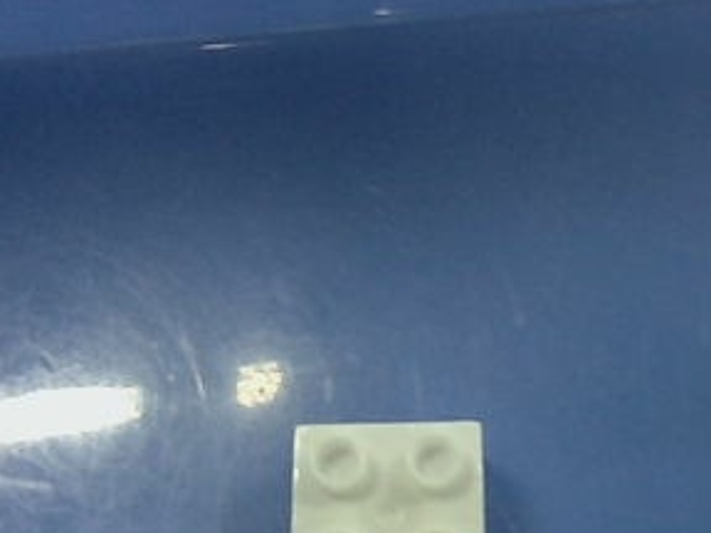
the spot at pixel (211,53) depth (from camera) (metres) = 0.25
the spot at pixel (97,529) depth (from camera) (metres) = 0.21
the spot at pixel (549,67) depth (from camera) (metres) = 0.24
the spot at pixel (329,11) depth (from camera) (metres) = 0.25
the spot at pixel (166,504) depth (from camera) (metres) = 0.21
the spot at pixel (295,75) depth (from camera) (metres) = 0.25
